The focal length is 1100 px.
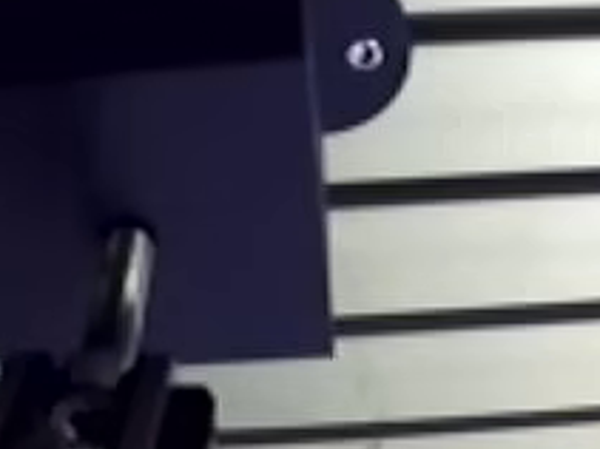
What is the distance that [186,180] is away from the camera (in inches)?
7.89

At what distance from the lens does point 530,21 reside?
0.263 m

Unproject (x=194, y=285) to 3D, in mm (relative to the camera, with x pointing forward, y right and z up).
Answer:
(217, -21, -12)

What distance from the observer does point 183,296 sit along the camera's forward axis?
0.719ft

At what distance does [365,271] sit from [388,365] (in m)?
0.040

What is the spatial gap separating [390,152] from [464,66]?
0.031 metres

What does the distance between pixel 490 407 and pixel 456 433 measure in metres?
0.017

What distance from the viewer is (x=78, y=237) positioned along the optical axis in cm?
20.9

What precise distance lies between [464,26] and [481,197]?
5.2 cm

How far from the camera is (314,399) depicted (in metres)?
0.345

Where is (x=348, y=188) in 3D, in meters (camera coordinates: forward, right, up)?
(0.297, 0.013, 0.010)

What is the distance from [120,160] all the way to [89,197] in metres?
0.011

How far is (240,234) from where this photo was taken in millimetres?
209

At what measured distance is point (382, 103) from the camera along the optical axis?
0.259 meters

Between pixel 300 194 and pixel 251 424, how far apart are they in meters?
0.169

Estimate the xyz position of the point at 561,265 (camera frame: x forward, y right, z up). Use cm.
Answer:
(30.9, 7.5, -1.2)

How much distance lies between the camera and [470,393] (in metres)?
0.344

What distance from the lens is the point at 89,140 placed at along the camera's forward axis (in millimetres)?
195
